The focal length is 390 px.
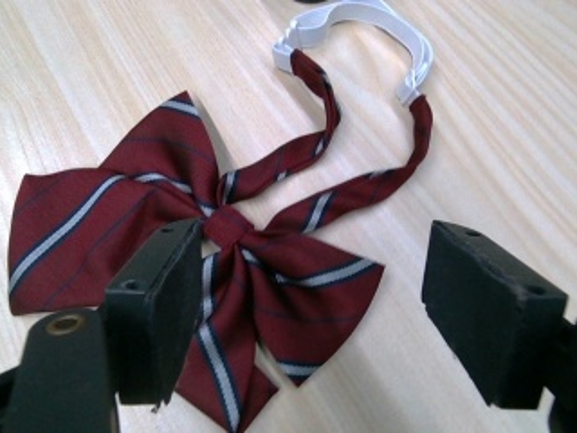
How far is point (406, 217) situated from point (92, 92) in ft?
0.52

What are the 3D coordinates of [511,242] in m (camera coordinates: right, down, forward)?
(0.097, 0.011, 0.173)

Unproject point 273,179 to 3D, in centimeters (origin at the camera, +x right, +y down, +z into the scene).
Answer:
(-0.7, -1.6, 17.2)

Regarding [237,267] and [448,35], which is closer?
[237,267]

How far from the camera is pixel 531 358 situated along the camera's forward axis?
69 millimetres

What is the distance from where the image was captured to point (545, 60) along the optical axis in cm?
19.9

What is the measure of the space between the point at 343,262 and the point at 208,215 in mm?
57

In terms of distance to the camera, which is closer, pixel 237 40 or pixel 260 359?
pixel 260 359

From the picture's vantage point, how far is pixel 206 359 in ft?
0.47

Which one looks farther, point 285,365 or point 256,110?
point 256,110

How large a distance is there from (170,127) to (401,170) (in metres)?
0.10

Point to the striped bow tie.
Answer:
[229, 228]

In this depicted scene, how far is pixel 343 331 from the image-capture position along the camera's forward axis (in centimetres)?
15.6

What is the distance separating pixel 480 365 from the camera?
7.7cm

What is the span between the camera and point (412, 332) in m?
0.16

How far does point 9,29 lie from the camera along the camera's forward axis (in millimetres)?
193

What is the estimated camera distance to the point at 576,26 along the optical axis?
20.5 cm
